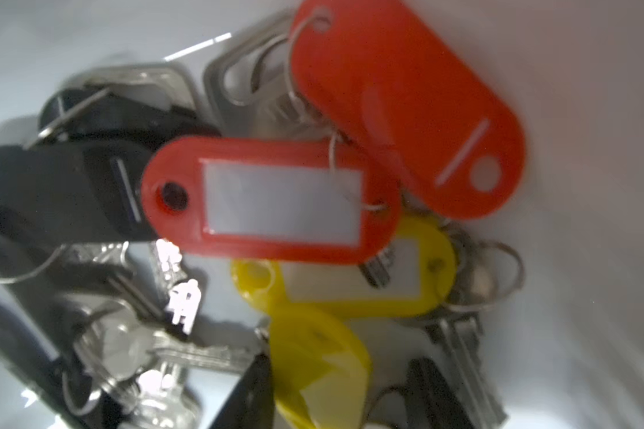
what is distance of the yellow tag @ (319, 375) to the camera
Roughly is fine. The camera is separated from the yellow tag @ (319, 375) by 85 mm.
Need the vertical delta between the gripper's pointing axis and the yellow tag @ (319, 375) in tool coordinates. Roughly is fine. The TCP, moving up or down in the tool frame to center on the yellow tag @ (319, 375), needs to go 11 mm up.
